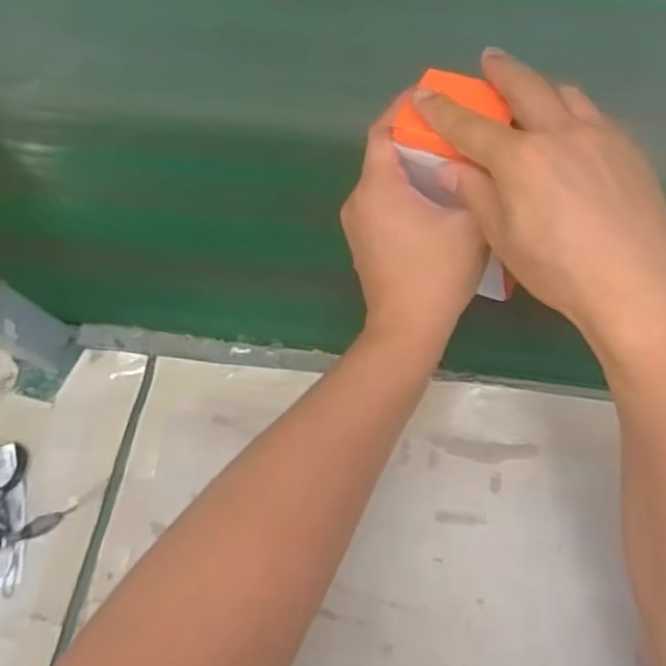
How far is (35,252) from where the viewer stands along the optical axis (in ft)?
2.290

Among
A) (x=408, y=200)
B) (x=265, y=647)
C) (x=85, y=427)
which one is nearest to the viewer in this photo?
(x=265, y=647)

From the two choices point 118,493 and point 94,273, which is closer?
point 118,493

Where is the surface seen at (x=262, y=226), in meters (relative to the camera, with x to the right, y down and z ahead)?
(-0.069, -0.111, 0.738)

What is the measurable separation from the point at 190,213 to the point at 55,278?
13.4 centimetres

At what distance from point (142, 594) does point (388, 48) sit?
1.770ft

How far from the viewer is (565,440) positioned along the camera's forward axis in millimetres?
473

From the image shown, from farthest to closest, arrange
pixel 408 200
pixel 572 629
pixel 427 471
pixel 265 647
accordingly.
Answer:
pixel 427 471, pixel 572 629, pixel 408 200, pixel 265 647

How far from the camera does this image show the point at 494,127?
339mm

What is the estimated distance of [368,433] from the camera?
0.390m

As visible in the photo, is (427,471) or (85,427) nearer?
(427,471)

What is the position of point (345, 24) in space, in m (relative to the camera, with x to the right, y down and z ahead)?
(0.013, -0.307, 0.683)

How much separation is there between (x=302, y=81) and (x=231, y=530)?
488 mm

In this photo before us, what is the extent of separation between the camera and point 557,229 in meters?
0.313

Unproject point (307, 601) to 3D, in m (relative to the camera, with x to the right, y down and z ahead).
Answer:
(-0.009, 0.127, 0.375)

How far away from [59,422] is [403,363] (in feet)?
0.907

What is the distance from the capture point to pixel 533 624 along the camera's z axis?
0.451 metres

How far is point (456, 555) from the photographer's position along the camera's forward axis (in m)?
0.473

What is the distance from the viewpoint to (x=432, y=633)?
1.519 feet

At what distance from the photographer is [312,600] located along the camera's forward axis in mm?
377

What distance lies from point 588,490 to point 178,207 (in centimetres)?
47.0

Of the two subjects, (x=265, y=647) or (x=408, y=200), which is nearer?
(x=265, y=647)

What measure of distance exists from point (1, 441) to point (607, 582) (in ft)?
1.359
